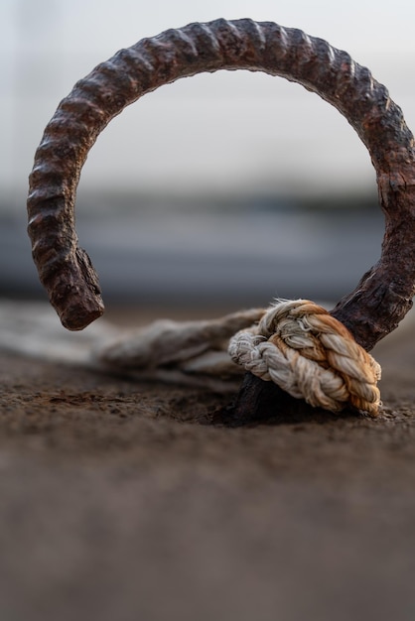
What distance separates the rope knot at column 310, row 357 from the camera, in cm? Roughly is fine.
52 centimeters
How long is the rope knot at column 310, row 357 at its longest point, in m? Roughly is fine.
0.07 meters
